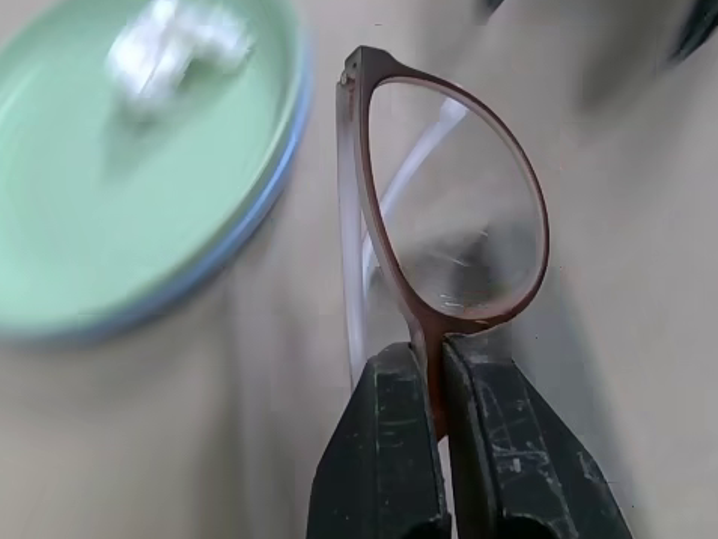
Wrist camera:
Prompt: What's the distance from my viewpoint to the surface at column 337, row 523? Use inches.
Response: 2.4

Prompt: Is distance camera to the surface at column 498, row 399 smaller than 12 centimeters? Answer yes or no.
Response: yes

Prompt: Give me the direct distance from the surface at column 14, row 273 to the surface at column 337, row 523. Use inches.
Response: 9.3

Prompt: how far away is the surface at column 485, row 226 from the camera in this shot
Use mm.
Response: 169

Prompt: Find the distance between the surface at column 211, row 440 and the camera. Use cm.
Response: 19.9

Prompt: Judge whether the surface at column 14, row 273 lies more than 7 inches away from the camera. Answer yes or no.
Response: yes

